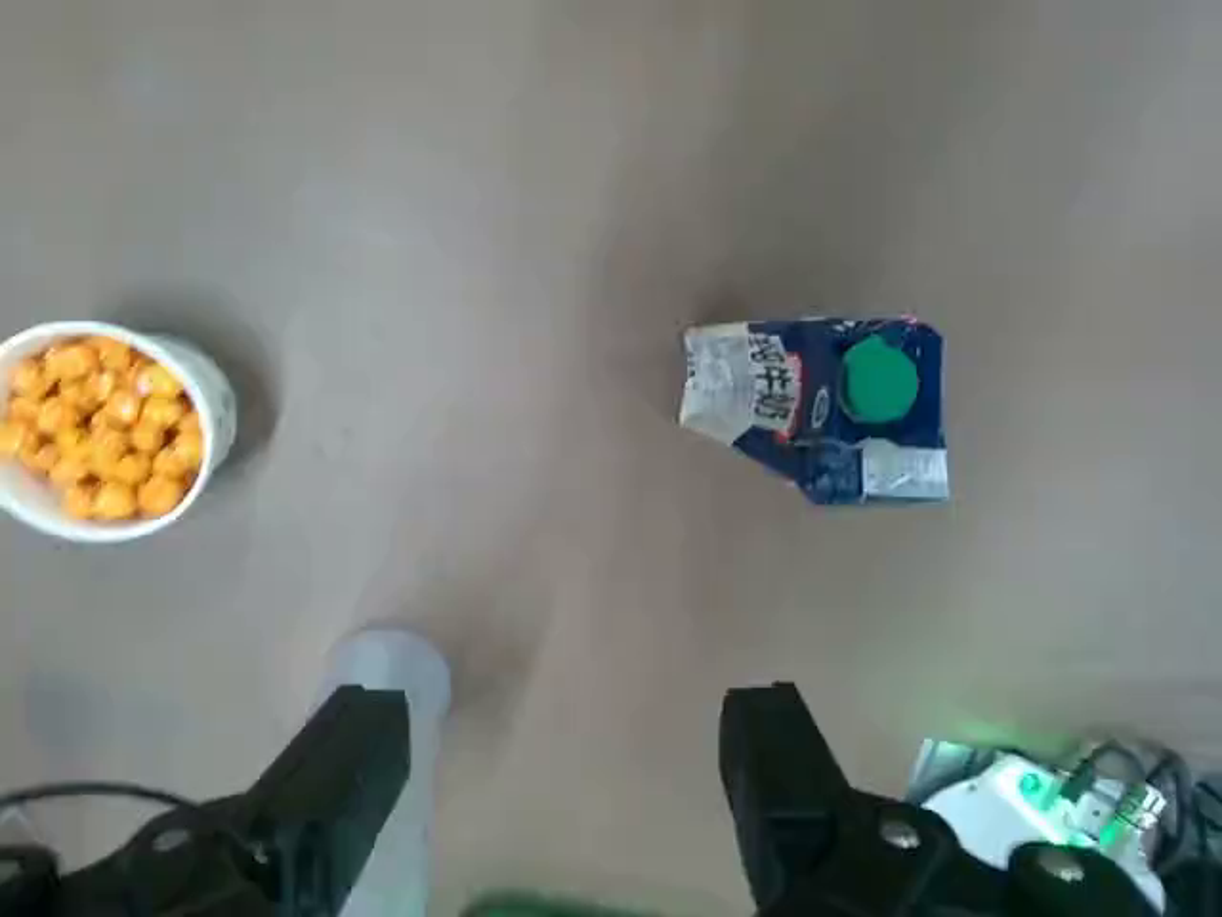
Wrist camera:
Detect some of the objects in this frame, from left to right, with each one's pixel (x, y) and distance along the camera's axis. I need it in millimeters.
1. orange snack ball: [16, 434], 384 mm
2. orange snack ball: [25, 409], 386 mm
3. orange snack ball: [29, 379], 383 mm
4. white bowl: [31, 499], 388 mm
5. orange snack ball: [35, 453], 391 mm
6. orange snack ball: [54, 413], 387 mm
7. orange snack ball: [65, 472], 393 mm
8. orange snack ball: [69, 442], 386 mm
9. orange snack ball: [73, 362], 384 mm
10. orange snack ball: [79, 499], 394 mm
11. orange snack ball: [113, 501], 392 mm
12. orange snack ball: [113, 354], 388 mm
13. orange snack ball: [123, 407], 390 mm
14. orange snack ball: [132, 469], 394 mm
15. orange snack ball: [147, 438], 396 mm
16. orange snack ball: [151, 379], 393 mm
17. orange snack ball: [159, 495], 396 mm
18. orange snack ball: [161, 411], 396 mm
19. orange snack ball: [188, 447], 401 mm
20. green object: [881, 381], 309 mm

